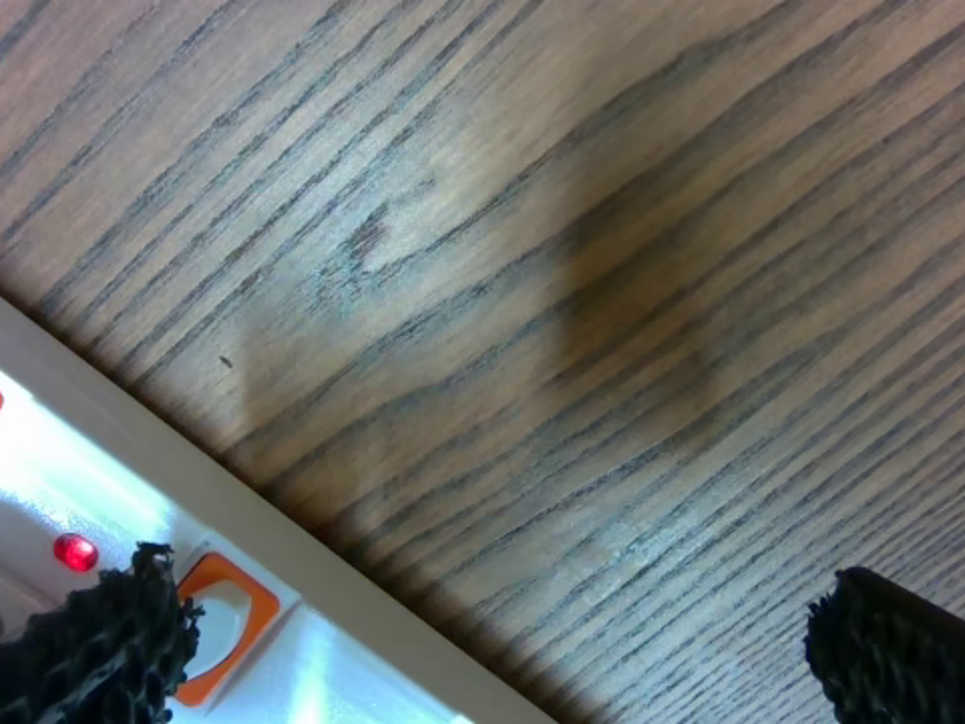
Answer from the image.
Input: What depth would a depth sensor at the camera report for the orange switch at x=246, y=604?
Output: 0.107 metres
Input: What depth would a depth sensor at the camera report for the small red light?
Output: 0.100 metres
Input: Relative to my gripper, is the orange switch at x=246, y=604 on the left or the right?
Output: left
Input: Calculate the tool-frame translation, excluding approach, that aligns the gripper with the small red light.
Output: left 0.068 metres; up 0.002 metres
